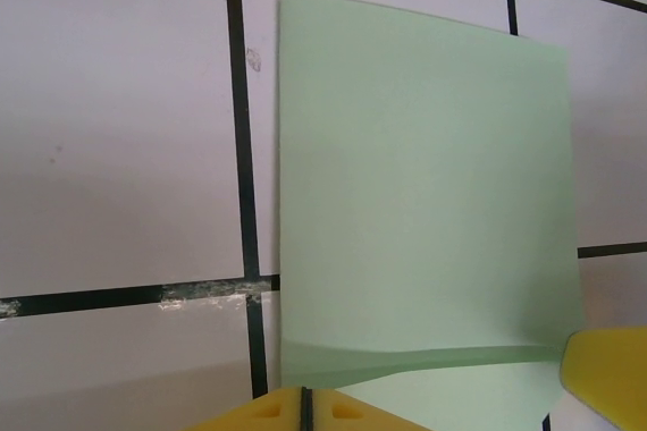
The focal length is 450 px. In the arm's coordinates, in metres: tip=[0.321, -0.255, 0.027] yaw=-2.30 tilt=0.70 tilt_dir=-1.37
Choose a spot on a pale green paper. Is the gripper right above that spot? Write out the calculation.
Pale green paper: pixel (428, 224)
Going straight down, the gripper lands at: (273, 391)
Offset right in the picture ~ 0.049 m
Offset up in the picture ~ 0.045 m
Picture right, in the arm's axes = (cos(yaw), sin(yaw)) = (cos(-2.30), sin(-2.30)) = (-0.666, -0.746)
Picture up, in the arm's axes = (-sin(yaw), cos(yaw)) = (0.746, -0.666)
Move = offset right * picture right + offset up * picture up = 0.049 * (-0.666, -0.746) + 0.045 * (0.746, -0.666) = (0.001, -0.067) m
New position = tip + move = (0.321, -0.255) + (0.001, -0.067) = (0.322, -0.322) m
Distance to move = sqrt(0.001**2 + (-0.067)**2) = 0.067 m
Lined up (within 0.02 m)? 0.067 >= 0.02, so no
